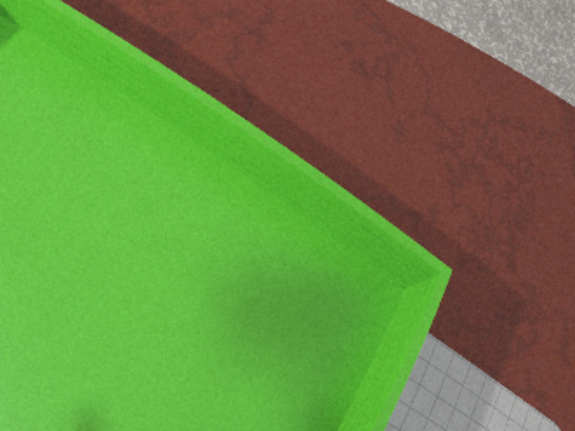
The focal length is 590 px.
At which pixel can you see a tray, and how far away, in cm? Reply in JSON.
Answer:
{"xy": [2, 324], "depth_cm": 13.5}

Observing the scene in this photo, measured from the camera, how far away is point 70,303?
0.144 m

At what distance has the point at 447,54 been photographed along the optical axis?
0.784 feet

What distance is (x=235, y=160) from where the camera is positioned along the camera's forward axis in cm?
17.3

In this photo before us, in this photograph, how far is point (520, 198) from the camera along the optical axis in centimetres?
22.6

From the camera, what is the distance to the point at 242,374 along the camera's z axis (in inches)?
6.13

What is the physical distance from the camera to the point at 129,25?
0.184 m

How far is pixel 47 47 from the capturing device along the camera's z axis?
0.546ft
